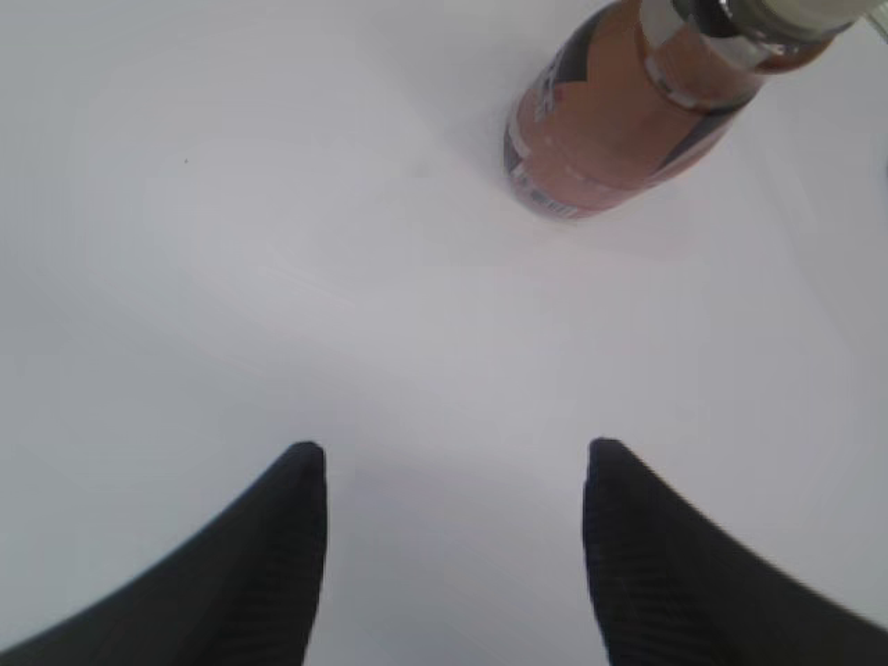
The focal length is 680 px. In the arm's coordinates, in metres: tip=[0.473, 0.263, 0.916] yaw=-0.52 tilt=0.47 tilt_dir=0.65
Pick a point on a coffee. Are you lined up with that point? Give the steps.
Coffee: pixel (652, 104)
Going straight down, the gripper lands at: (379, 414)
Offset right in the image: about 0.062 m
Offset up in the image: about 0.089 m
Image right, in the arm's axes = (cos(yaw), sin(yaw)) = (cos(-0.52), sin(-0.52)) = (0.868, -0.497)
Image up, in the arm's axes = (-sin(yaw), cos(yaw)) = (0.497, 0.868)
Move = offset right * image right + offset up * image up = 0.062 * (0.868, -0.497) + 0.089 * (0.497, 0.868) = (0.098, 0.046) m
New position = tip + move = (0.473, 0.263) + (0.098, 0.046) = (0.571, 0.309) m
Length of the move = sqrt(0.098^2 + 0.046^2) = 0.108 m
Lined up (within 0.02 m)? 0.108 >= 0.02, so no
